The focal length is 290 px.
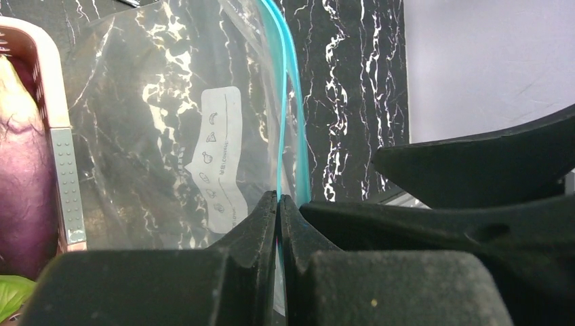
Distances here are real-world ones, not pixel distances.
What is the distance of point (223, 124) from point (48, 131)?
18.9 cm

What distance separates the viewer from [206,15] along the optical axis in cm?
33.5

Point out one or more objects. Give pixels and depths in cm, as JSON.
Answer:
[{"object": "zip-top bag", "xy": [169, 121], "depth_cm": 31.6}, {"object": "pink basket", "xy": [57, 136], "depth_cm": 18.8}]

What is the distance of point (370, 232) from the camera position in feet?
0.34

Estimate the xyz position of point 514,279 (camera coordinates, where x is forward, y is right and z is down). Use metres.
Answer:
(0.067, 0.054, 0.026)

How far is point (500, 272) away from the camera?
2.70 inches

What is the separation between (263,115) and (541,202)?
34.0cm

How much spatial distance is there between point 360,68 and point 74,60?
426mm

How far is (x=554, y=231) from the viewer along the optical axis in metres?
0.06

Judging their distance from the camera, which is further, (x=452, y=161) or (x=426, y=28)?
(x=426, y=28)

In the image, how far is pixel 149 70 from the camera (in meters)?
0.30

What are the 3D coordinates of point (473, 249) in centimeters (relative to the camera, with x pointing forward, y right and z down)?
(7.3, 4.8, 2.1)

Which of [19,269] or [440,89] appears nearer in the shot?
[19,269]

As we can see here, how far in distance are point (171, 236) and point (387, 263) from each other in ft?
1.08

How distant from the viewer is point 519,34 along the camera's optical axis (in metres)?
0.52

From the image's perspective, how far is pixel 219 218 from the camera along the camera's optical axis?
14.21 inches

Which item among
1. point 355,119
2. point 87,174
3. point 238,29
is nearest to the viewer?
point 87,174

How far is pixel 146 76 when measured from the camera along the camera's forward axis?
0.981ft
